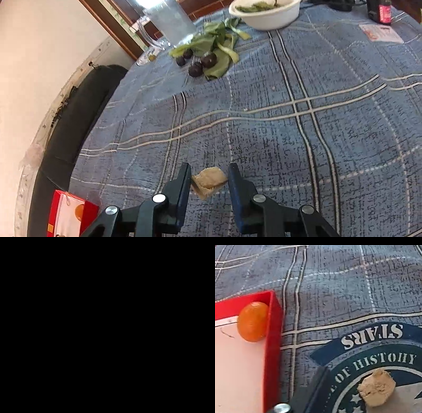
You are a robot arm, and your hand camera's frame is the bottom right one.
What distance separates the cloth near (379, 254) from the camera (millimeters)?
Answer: 197 millimeters
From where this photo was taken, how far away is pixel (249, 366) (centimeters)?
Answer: 16.3 centimeters
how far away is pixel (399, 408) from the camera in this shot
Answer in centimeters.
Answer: 11.4 centimeters
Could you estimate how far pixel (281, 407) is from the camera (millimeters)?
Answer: 83 millimeters
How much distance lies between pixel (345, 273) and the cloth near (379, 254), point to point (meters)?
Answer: 0.045 meters
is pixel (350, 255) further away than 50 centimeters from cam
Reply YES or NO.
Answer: NO
